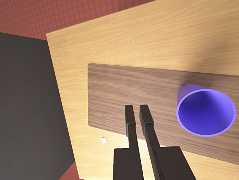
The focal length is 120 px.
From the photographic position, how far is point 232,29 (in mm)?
249

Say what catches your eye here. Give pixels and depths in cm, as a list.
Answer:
- coin [103, 140]: 41.7 cm
- cup [204, 111]: 25.9 cm

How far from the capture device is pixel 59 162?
535 millimetres

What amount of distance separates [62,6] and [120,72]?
1296 mm

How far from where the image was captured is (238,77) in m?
0.26

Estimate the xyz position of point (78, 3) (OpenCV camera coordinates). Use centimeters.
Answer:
(-39.4, -81.6, 115.7)

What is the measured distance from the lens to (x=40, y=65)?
48.1cm

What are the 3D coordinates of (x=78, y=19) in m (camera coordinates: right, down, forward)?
(-0.395, -0.682, 1.189)

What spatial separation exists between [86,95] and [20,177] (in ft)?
1.10

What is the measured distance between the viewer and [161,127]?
34.1 centimetres

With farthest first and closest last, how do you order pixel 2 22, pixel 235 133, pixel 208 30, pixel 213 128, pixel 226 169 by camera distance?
pixel 2 22
pixel 226 169
pixel 235 133
pixel 208 30
pixel 213 128

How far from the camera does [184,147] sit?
332 mm

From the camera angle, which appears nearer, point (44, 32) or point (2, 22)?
point (44, 32)

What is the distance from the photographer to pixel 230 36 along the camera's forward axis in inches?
9.91

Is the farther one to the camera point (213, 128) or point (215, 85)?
point (215, 85)

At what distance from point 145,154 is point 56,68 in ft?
1.34

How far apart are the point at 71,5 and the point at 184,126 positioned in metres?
1.43

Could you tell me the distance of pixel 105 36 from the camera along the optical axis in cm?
33.7
